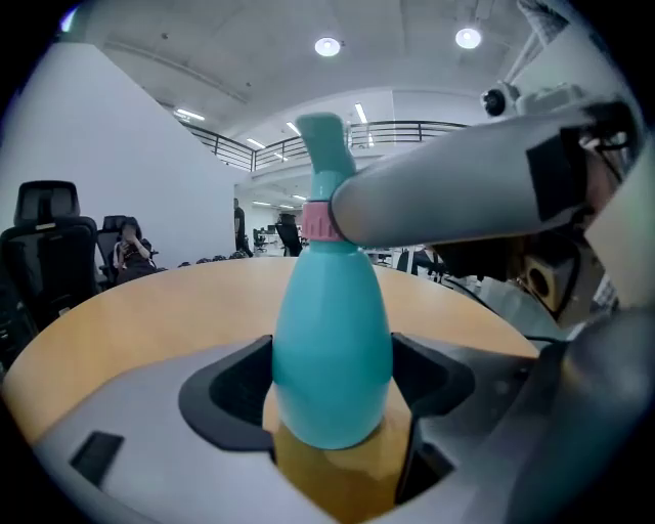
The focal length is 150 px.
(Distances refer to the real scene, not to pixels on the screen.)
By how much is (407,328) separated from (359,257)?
22.0cm

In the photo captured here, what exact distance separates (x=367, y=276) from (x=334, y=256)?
0.075 feet

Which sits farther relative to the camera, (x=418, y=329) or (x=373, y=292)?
(x=418, y=329)

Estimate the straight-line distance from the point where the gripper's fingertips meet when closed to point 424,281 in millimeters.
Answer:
485

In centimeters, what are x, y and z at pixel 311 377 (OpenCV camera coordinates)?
(-1.0, 6.4, 7.3)

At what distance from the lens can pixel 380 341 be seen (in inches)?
3.22

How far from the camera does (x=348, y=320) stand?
0.251 feet

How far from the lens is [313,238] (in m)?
0.084

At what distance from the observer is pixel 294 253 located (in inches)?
83.82

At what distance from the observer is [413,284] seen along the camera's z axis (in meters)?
0.457

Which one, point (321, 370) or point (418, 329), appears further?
point (418, 329)

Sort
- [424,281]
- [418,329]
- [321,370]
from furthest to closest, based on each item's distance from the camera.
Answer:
[424,281], [418,329], [321,370]

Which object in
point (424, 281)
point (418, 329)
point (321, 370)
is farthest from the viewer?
point (424, 281)

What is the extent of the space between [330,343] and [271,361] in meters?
0.049

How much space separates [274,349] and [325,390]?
40mm

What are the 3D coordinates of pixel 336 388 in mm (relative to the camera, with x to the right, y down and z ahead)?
(3, 71, 72)

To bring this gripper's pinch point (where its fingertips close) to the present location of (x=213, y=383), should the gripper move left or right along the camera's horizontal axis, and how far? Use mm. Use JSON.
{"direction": "left", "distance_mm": 56}

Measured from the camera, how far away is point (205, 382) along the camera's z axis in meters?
0.043

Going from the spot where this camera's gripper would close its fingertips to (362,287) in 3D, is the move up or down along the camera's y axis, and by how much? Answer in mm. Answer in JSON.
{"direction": "up", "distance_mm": 39}

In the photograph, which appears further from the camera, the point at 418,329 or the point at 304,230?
the point at 418,329

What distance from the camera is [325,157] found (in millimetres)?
74

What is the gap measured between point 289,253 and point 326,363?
216.3 cm

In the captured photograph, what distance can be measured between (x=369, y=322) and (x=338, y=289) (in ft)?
0.086

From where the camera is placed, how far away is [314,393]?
7.3cm

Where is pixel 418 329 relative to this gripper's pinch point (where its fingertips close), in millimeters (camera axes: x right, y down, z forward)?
(142, 62, 119)

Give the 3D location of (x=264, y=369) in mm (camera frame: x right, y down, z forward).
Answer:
(-41, 68, 81)

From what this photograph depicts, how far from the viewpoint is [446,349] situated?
0.065 meters
